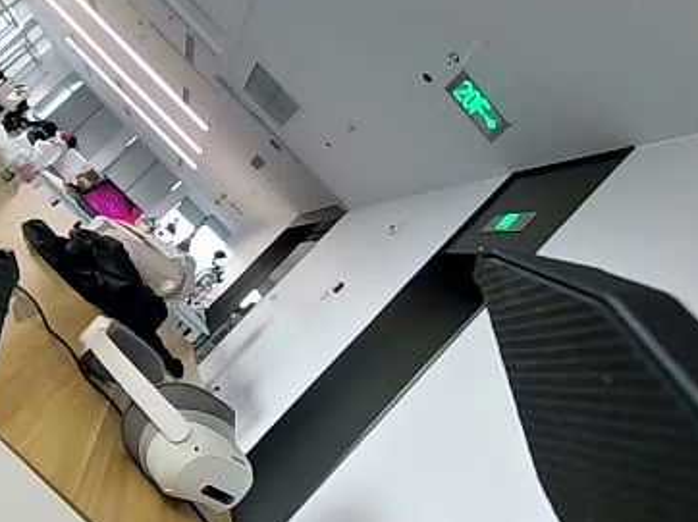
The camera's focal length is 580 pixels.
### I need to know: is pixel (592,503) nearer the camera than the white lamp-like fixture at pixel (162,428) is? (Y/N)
Y.

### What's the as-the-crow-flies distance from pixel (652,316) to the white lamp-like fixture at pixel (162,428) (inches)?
23.4

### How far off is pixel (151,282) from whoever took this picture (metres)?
1.613

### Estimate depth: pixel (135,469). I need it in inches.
24.3

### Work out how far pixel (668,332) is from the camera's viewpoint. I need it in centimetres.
7.1

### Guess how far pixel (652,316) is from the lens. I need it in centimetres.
7.3

